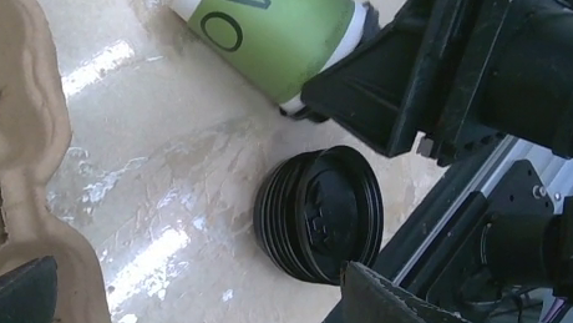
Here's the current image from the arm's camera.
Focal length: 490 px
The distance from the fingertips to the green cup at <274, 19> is 190 mm.
